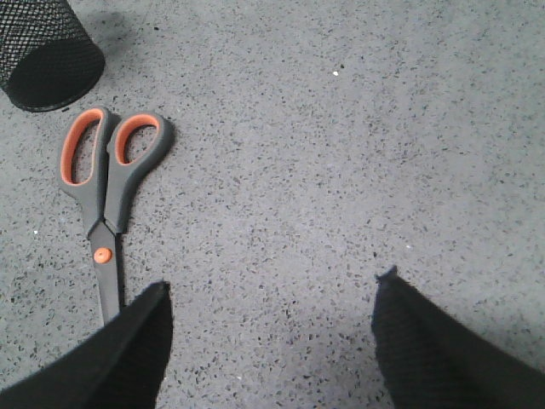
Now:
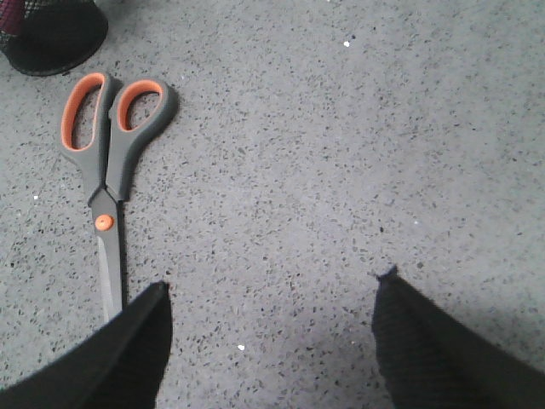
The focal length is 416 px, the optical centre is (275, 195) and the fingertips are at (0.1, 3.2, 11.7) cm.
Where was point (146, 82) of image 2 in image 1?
[142, 116]
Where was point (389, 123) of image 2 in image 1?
[379, 149]
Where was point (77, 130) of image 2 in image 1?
[77, 165]
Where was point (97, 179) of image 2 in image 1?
[96, 212]
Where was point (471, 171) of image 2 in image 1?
[460, 194]
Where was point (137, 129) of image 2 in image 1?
[135, 161]
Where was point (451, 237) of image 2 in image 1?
[443, 260]
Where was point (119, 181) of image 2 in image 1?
[117, 213]
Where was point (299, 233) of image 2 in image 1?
[294, 260]
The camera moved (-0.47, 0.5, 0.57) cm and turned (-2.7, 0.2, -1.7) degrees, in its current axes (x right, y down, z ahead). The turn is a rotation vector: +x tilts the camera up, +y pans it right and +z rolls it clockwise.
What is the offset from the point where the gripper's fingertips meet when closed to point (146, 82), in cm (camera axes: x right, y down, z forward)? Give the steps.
Match in image 1: (142, 116)
Lens distortion: small
Without the rotation = (142, 116) rotated by (2.7, -0.2, 1.7) degrees = (142, 91)
Shift in y = 91 - 82 = 9 px, too small to triangulate
Estimated depth ≈ 28.9 cm
Right of the camera = (x - centre x) · depth / focal length = (146 - 275) · 28.9 / 416 = -9.0 cm
Down from the camera = (y - centre y) · depth / focal length = (82 - 195) · 28.9 / 416 = -7.9 cm
From the fingertips = (right, down, depth) - fingertips = (-9.0, -7.9, 28.9) - (0.1, 3.2, 11.7) = (-9.1, -11.1, 17.2) cm
Between the fingers? no
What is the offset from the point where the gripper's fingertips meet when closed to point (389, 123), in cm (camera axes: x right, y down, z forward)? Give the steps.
Match in image 1: (379, 149)
Lens distortion: small
Without the rotation = (379, 149) rotated by (2.7, -0.2, 1.7) degrees = (380, 132)
Shift in x = 380 - 389 = -9 px, too small to triangulate
Estimated depth ≈ 26.5 cm
Right of the camera = (x - centre x) · depth / focal length = (389 - 275) · 26.5 / 416 = 7.3 cm
Down from the camera = (y - centre y) · depth / focal length = (123 - 195) · 26.5 / 416 = -4.6 cm
From the fingertips = (right, down, depth) - fingertips = (7.3, -4.6, 26.5) - (0.1, 3.2, 11.7) = (7.2, -7.8, 14.8) cm
Between the fingers? no
